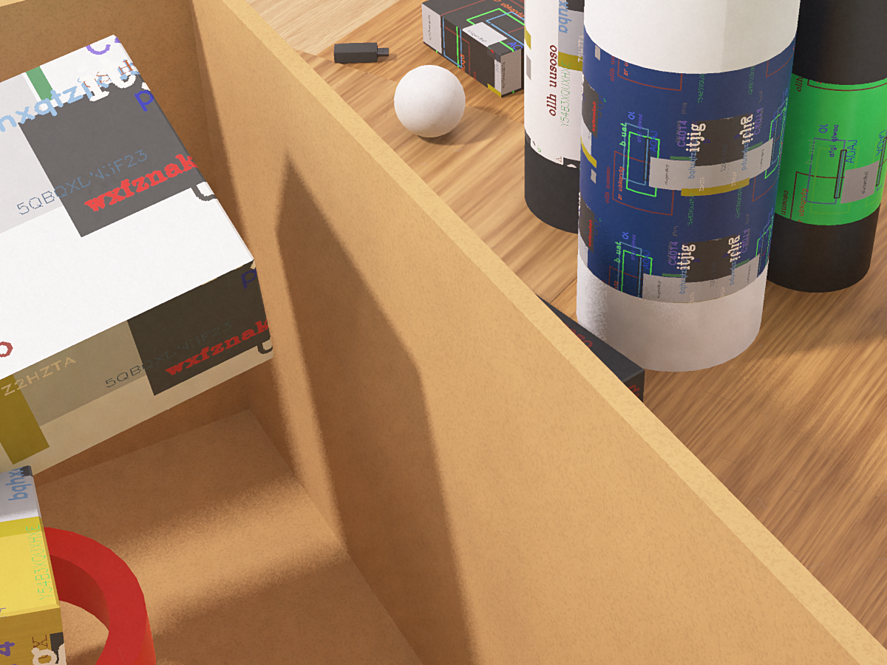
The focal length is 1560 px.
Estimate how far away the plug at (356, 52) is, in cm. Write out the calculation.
Real size ≈ 3.3 cm
Edges: (333, 53), (388, 52)
Size in the image = √((388 − 333)² + (53 − 52)²) = 55 px
Depth = focal length × real size ÷ size in the image = 1560 × 3.3 ÷ 55 = 93.6 cm
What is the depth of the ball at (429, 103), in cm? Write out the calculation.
Real size ≈ 3.9 cm
Edges: (429, 65), (429, 137)
Size in the image = 137 − 65 = 72 px
Depth = focal length × real size ÷ size in the image = 1560 × 3.9 ÷ 72 = 84.5 cm
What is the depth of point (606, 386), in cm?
37.4
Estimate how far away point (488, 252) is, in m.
0.418
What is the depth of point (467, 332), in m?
0.435
